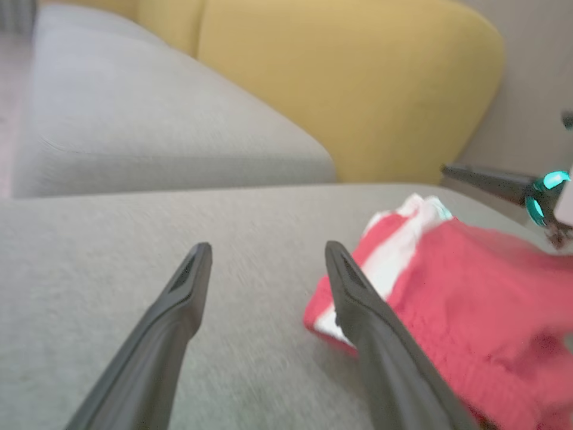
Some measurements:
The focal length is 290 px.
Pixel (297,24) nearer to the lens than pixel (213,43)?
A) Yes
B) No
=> A
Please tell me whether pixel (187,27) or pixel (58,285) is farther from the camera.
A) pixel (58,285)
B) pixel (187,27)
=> B
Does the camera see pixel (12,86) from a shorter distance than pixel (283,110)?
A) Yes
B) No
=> B
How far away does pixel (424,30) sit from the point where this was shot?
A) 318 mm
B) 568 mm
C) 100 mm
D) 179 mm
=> B
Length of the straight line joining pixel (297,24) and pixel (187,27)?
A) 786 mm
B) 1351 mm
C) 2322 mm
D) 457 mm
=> A
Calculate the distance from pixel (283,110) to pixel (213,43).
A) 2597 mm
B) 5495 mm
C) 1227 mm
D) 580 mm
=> D
